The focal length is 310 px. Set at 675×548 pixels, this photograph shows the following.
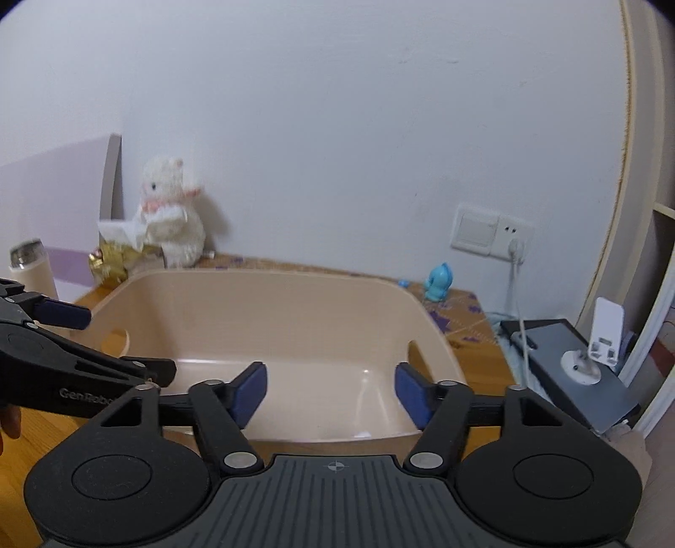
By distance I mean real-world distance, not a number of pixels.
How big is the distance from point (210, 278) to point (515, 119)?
23.29 inches

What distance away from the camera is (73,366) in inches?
3.56

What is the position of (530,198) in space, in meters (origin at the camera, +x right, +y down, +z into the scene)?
(0.395, -0.197, 0.524)

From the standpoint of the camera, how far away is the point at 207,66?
483mm

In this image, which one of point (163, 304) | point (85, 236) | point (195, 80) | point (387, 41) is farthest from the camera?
point (85, 236)

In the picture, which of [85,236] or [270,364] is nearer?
[270,364]

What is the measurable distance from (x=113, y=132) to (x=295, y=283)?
68.2 centimetres

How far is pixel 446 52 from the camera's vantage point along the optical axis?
42.5 cm

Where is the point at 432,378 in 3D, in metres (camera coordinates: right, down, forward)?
(0.082, 0.069, 0.251)

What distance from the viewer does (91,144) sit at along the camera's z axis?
0.538m

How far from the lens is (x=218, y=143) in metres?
0.562

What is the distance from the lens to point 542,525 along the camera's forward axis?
0.109ft

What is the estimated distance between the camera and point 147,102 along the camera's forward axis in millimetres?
524

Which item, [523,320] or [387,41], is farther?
[523,320]

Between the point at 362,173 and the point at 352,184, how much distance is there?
0.097 feet

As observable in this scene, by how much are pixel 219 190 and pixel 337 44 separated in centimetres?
38.4

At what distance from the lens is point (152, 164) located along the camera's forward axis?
50.6cm

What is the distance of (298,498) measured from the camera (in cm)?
4.7

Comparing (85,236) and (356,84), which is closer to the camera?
(356,84)

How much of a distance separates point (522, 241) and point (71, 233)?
1.075 meters

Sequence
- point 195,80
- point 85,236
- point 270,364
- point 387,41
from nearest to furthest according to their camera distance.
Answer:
1. point 270,364
2. point 387,41
3. point 195,80
4. point 85,236

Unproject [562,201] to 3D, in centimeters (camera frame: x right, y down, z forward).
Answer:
(47.5, -19.8, 51.1)

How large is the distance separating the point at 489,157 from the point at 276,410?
556mm
